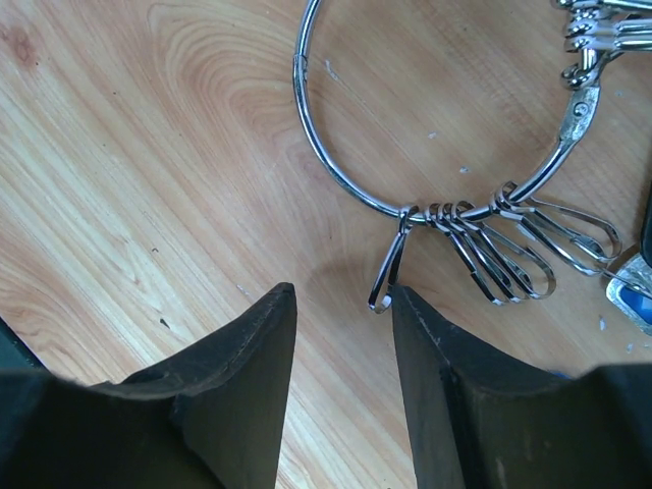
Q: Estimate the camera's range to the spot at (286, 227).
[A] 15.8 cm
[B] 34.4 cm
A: [A] 15.8 cm
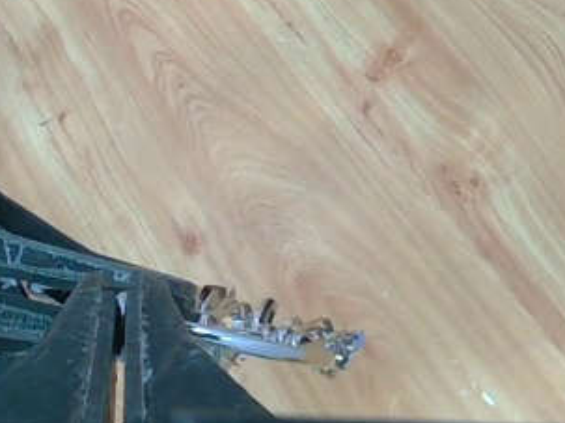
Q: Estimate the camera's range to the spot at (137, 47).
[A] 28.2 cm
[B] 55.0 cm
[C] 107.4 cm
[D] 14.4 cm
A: [B] 55.0 cm
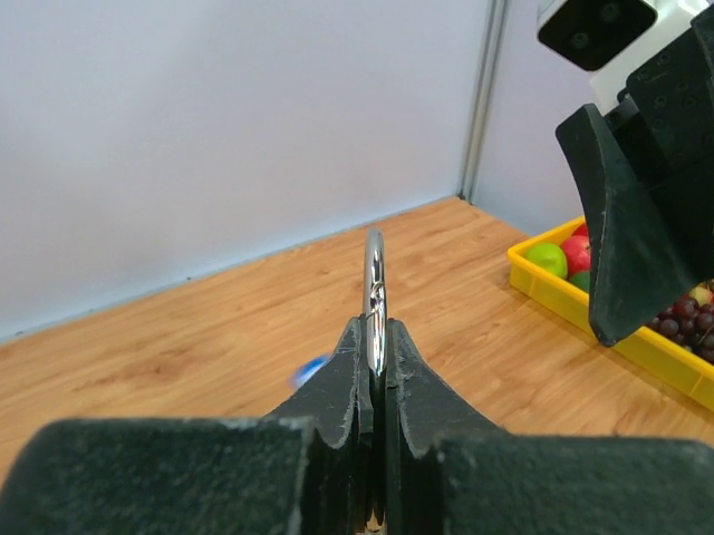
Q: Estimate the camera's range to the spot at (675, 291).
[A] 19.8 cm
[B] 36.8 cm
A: [A] 19.8 cm
